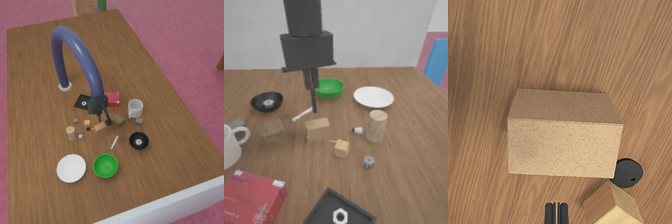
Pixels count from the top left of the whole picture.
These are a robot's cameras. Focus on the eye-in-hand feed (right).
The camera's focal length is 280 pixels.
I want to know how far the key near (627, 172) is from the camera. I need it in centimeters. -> About 22.6 cm
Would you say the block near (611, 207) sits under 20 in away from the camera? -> Yes
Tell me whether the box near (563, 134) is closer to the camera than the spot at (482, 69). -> Yes
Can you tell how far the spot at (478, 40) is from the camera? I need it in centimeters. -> About 18.3 cm
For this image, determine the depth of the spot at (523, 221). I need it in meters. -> About 0.249 m
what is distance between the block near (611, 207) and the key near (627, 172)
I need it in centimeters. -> About 3.3 cm
